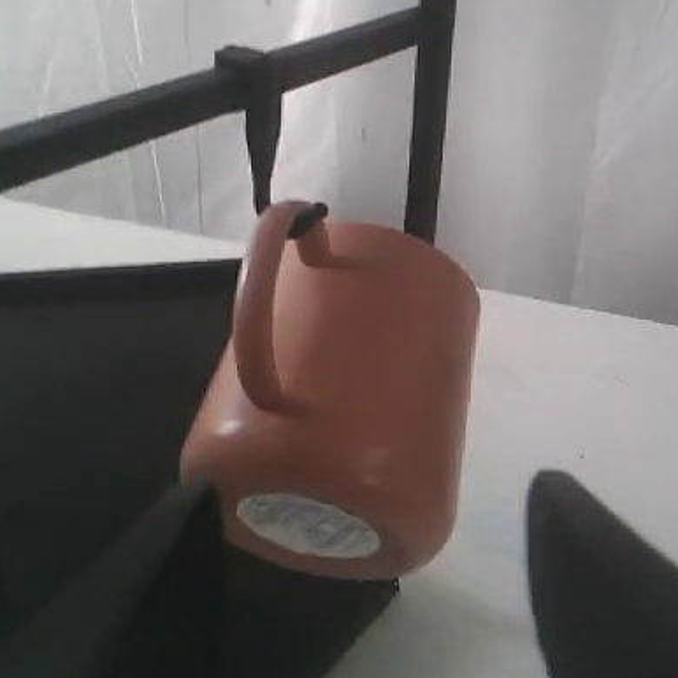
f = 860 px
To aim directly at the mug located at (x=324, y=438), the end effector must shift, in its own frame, down.
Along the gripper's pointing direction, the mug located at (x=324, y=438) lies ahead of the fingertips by 122 mm.
